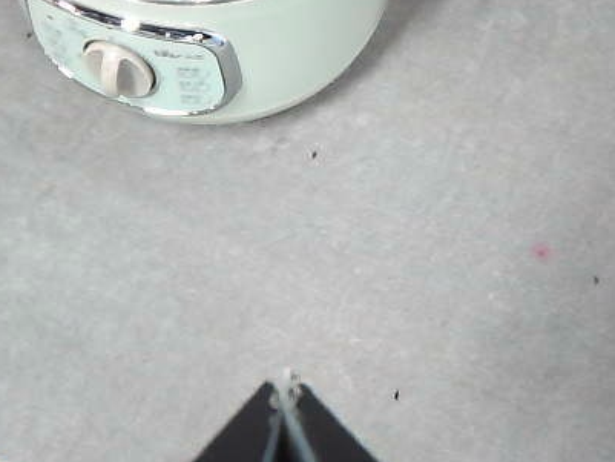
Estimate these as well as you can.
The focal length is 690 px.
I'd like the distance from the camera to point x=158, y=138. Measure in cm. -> 46.3
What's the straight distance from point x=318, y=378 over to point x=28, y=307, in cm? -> 18.2
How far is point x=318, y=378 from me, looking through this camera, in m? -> 0.411
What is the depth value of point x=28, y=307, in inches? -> 16.4
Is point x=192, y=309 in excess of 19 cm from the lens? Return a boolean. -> true
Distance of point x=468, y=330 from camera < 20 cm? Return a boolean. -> false
